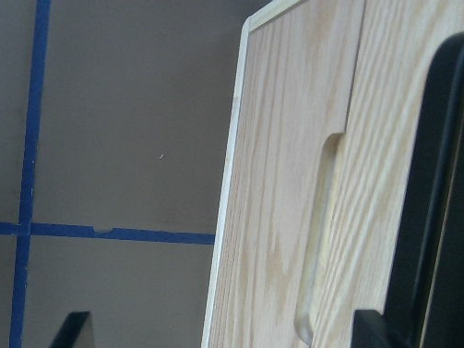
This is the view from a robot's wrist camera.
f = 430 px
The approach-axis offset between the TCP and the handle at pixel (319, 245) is 8.9 cm.
